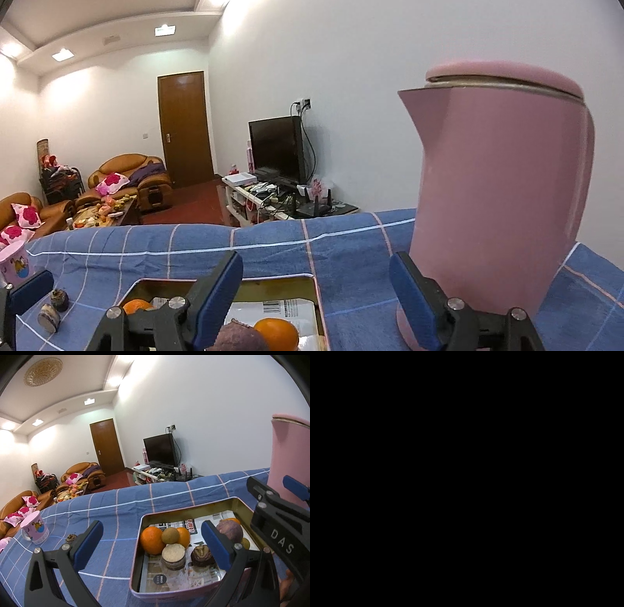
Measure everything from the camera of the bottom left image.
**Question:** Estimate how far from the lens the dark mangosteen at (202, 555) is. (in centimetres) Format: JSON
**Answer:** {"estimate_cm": 13.7}

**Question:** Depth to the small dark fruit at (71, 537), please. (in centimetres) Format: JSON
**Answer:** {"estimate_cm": 22.2}

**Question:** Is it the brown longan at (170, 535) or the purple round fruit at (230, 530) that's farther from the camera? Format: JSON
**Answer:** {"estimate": "brown longan"}

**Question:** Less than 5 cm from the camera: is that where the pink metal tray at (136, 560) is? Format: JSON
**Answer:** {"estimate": false}

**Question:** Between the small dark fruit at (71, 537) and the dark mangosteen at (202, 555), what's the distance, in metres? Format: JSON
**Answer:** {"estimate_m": 0.281}

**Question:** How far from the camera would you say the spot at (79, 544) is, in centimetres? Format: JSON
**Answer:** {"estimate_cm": 6.6}

